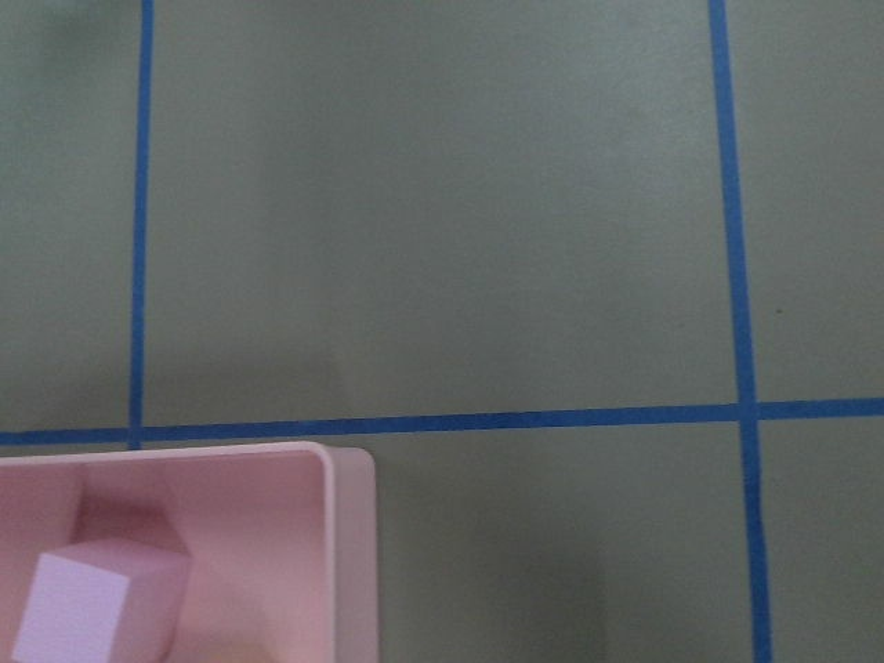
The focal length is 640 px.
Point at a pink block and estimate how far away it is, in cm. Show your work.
Position in the image: (105, 597)
Edges: (28, 600), (181, 600)
Span in pixels = 181 - 28 = 153 px
Actual span ≈ 8.1 cm
Distance from the camera = focal length * actual span / span in pixels = 640 * 8.1 / 153 = 33.9 cm
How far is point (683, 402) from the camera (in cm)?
37.0
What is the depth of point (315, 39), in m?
0.432
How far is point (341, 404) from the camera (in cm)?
39.8
